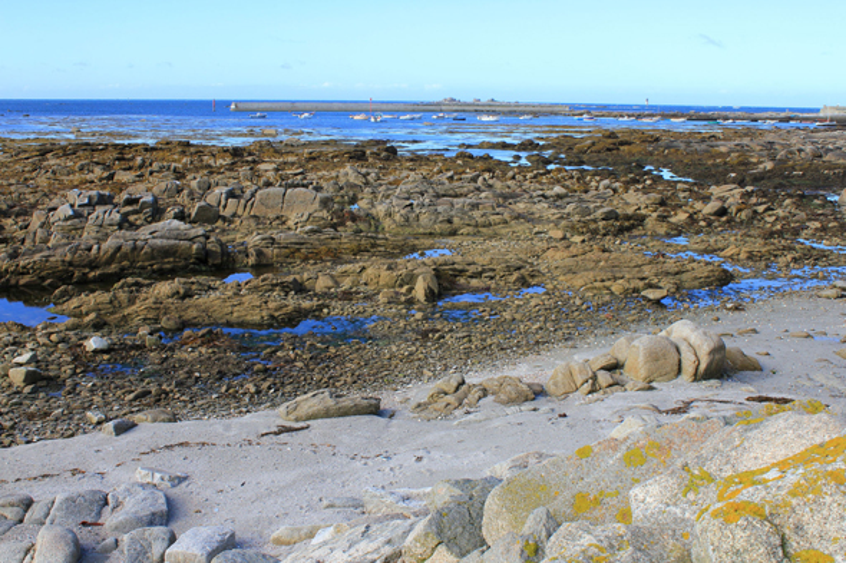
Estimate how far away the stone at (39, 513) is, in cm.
483.2
